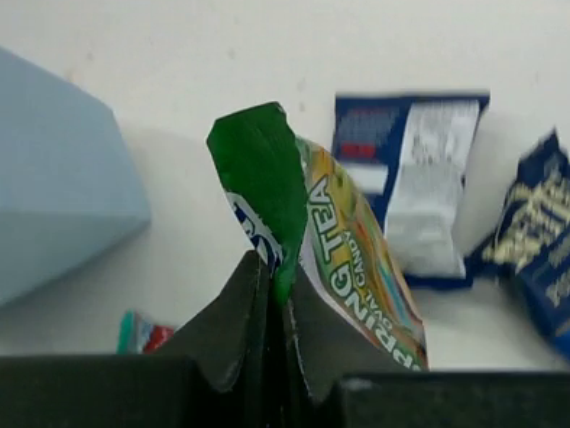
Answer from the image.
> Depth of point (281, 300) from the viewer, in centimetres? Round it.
The camera is 11 cm from point (281, 300).
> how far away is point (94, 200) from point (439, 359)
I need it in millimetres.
Looks like 273 mm.
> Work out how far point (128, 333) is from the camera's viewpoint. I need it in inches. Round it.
18 in or so.
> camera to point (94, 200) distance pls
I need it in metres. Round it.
I'd say 0.40 m.
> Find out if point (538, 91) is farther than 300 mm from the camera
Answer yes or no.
yes
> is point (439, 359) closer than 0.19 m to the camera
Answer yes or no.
no
